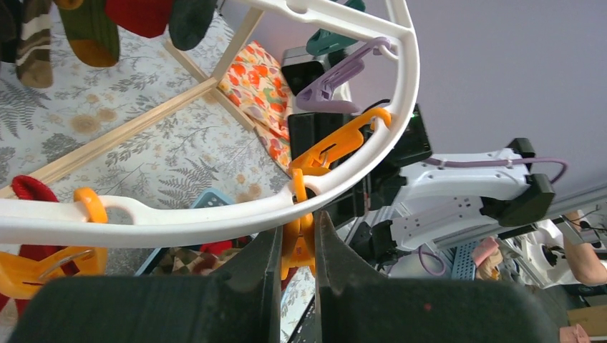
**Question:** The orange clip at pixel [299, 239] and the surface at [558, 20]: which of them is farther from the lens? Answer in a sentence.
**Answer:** Between the orange clip at pixel [299, 239] and the surface at [558, 20], the one lying at greater depth is the surface at [558, 20].

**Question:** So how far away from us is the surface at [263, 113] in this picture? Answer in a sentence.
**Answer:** In this image, the depth of the surface at [263, 113] is roughly 0.734 m.

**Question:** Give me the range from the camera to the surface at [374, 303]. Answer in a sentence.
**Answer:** The z-distance from the camera to the surface at [374, 303] is 0.032 m.

